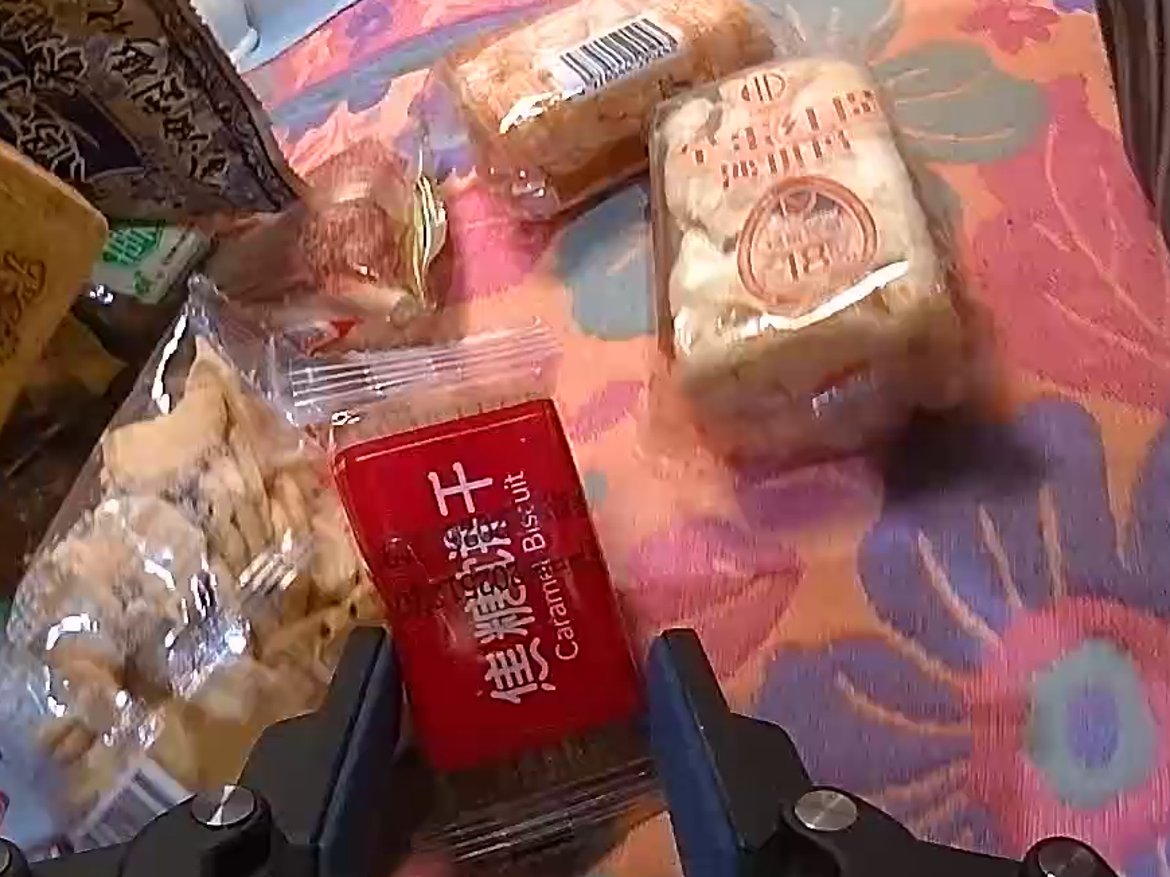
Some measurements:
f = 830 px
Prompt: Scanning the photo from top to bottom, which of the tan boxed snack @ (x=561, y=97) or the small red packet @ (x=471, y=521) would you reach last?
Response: the small red packet

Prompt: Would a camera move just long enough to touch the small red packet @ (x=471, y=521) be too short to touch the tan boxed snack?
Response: yes

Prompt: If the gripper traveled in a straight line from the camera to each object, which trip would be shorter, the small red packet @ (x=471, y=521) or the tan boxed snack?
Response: the small red packet

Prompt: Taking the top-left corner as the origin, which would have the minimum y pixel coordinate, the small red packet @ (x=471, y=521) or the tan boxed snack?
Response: the tan boxed snack

